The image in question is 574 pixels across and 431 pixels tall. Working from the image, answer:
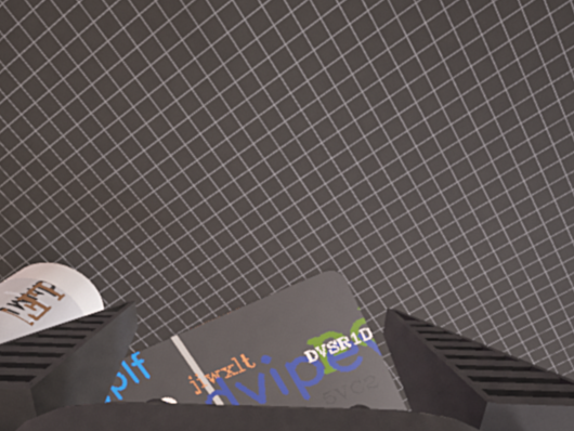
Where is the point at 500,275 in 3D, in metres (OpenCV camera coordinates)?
(0.107, 0.030, 0.165)

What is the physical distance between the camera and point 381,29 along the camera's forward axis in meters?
0.12

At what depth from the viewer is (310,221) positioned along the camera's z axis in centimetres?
14.9

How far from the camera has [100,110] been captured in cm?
12.6

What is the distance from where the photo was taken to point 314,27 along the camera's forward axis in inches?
4.83

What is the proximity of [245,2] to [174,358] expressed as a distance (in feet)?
0.58

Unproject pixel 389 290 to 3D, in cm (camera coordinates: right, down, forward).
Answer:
(5.2, 3.8, 16.4)

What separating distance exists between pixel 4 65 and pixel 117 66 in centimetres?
4.7

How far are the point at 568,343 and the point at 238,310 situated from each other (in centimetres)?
17.9

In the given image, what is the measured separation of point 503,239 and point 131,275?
0.606 feet

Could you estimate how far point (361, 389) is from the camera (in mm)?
182

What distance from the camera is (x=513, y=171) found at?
148 millimetres

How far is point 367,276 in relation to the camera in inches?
6.31

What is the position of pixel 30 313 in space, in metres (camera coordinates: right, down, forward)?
(-0.103, 0.039, 0.116)

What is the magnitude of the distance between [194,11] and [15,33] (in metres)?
0.07

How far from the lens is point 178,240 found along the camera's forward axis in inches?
5.78

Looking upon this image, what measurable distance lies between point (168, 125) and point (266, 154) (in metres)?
0.04

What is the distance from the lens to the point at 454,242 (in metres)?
0.16
